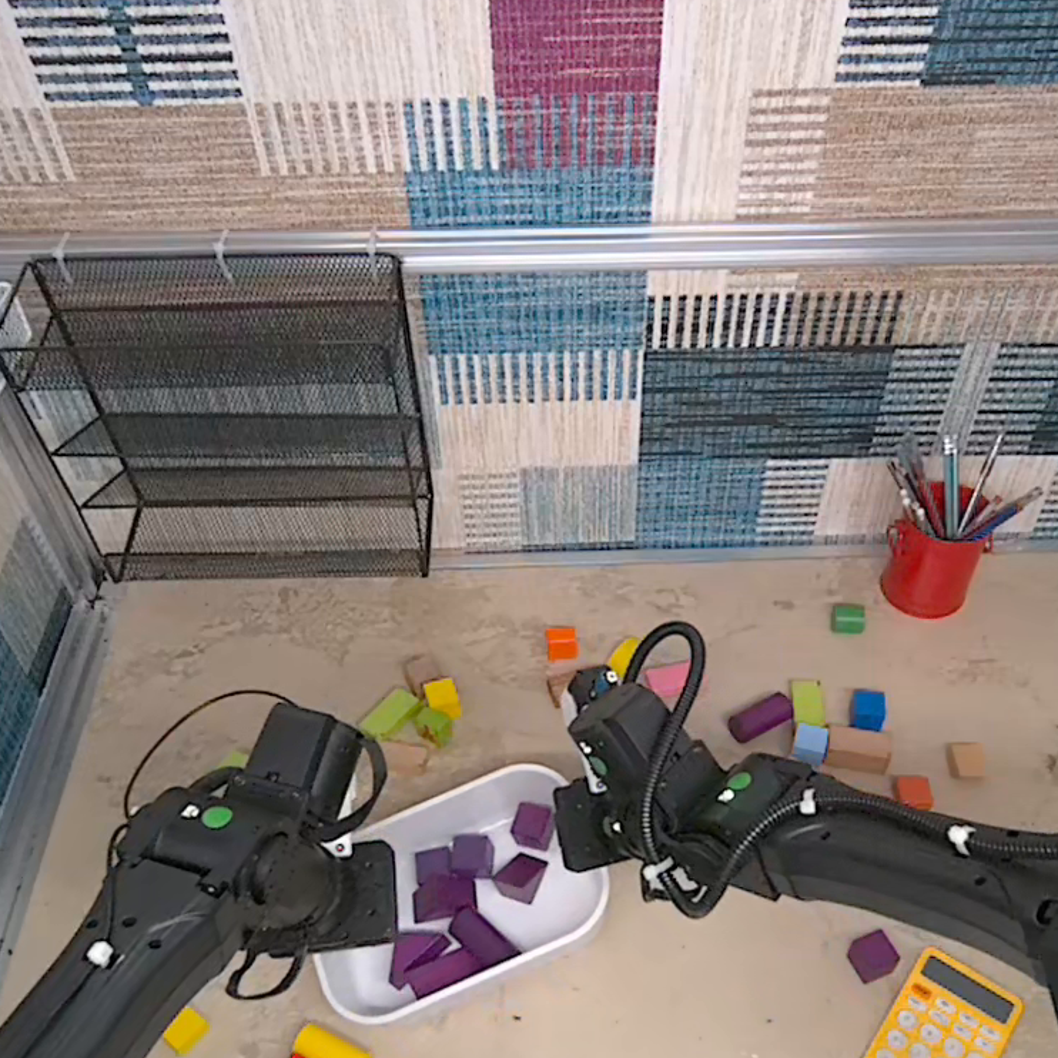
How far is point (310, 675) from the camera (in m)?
1.139
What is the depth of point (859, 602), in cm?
118.6
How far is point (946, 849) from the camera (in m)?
0.548
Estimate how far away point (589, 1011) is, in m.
0.897
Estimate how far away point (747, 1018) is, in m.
0.892
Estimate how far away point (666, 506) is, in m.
1.230
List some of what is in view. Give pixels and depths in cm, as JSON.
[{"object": "red pen cup", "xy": [928, 578], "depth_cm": 116.8}, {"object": "purple cube by calculator", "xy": [873, 961], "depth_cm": 90.7}]
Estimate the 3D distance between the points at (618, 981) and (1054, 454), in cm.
75.0
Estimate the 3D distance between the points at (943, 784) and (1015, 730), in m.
0.109
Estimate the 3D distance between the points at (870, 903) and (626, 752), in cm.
18.1
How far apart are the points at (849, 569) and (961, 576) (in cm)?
12.1
